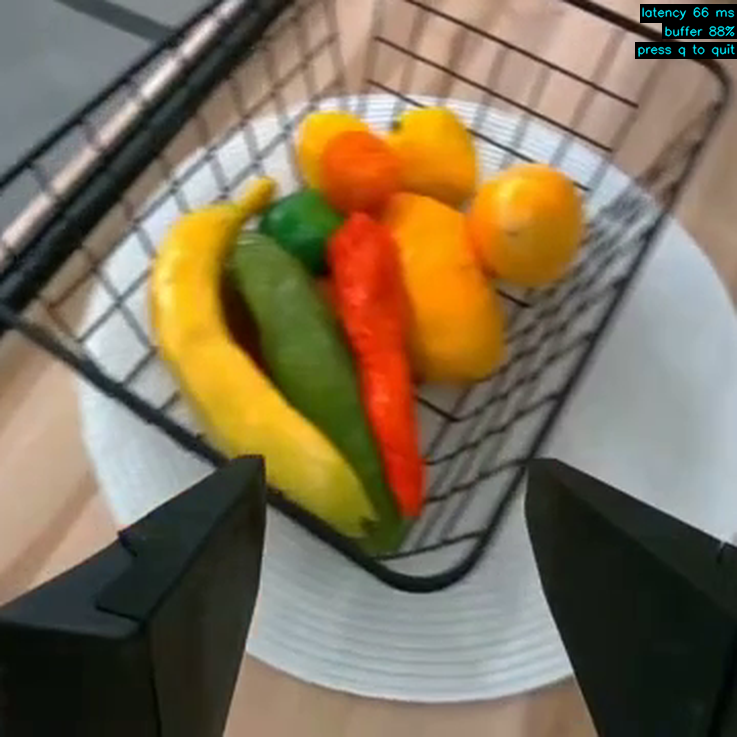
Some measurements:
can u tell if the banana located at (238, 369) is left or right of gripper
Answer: Left
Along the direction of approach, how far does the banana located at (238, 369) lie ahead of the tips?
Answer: 188 mm
